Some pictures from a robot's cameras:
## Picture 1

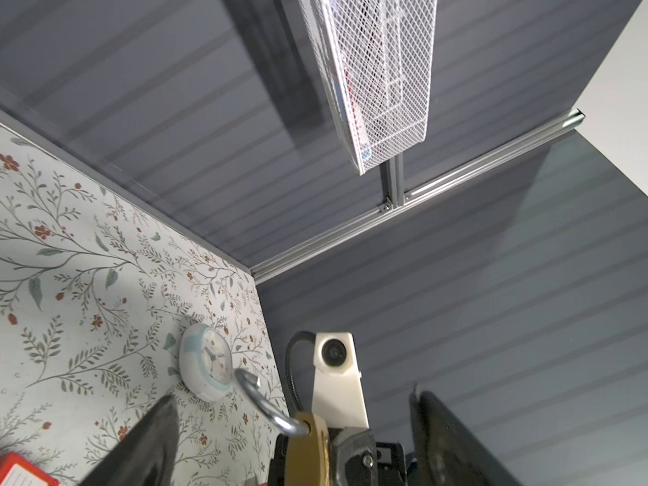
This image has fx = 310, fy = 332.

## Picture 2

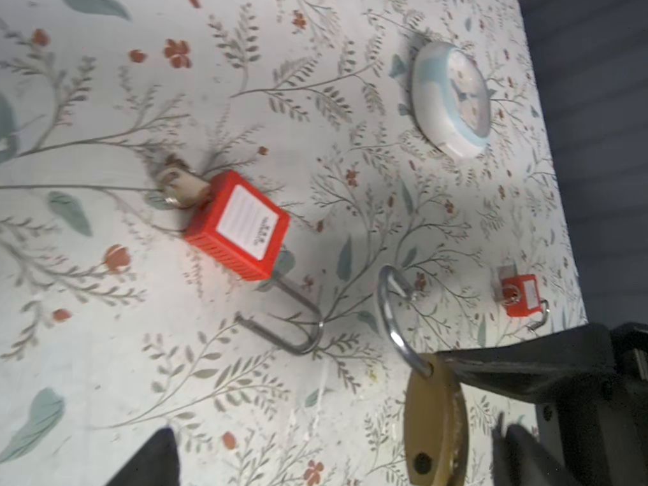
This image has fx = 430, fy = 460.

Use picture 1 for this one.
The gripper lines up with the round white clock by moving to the left.
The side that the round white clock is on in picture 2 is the right.
